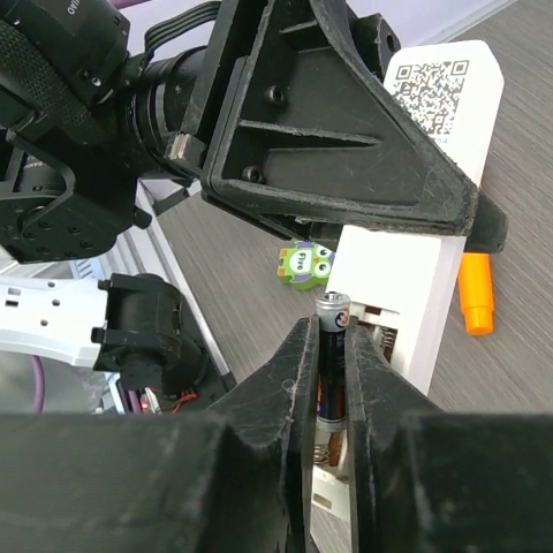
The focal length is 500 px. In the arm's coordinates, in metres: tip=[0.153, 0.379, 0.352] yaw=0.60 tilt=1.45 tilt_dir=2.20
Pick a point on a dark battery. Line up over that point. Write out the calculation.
Dark battery: at (333, 302)
Spot straight below the gripper: (331, 334)
Offset right in the picture: about 0.003 m
Offset up in the picture: about 0.004 m
Picture right, in the arm's axes = (cos(yaw), sin(yaw)) = (cos(0.60), sin(0.60)) = (0.825, 0.565)
Picture up, in the arm's axes = (-sin(yaw), cos(yaw)) = (-0.565, 0.825)
Move = offset right * picture right + offset up * picture up = 0.003 * (0.825, 0.565) + 0.004 * (-0.565, 0.825) = (0.000, 0.005) m
Target = tip + move = (0.153, 0.379) + (0.000, 0.005) = (0.153, 0.384) m
Distance to move = sqrt(0.000^2 + 0.005^2) = 0.005 m
Already lined up (within 0.02 m)? 0.005 < 0.02, so yes
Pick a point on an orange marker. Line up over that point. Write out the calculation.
Orange marker: at (476, 293)
Spot straight below the gripper: (331, 334)
Offset right in the picture: about 0.065 m
Offset up in the picture: about 0.177 m
Picture right, in the arm's axes = (cos(yaw), sin(yaw)) = (cos(0.60), sin(0.60)) = (0.825, 0.565)
Picture up, in the arm's axes = (-sin(yaw), cos(yaw)) = (-0.565, 0.825)
Move = offset right * picture right + offset up * picture up = 0.065 * (0.825, 0.565) + 0.177 * (-0.565, 0.825) = (-0.046, 0.183) m
Target = tip + move = (0.153, 0.379) + (-0.046, 0.183) = (0.107, 0.562) m
Distance to move = sqrt((-0.046)^2 + 0.183^2) = 0.189 m
Already lined up (within 0.02 m)? 0.189 >= 0.02, so no
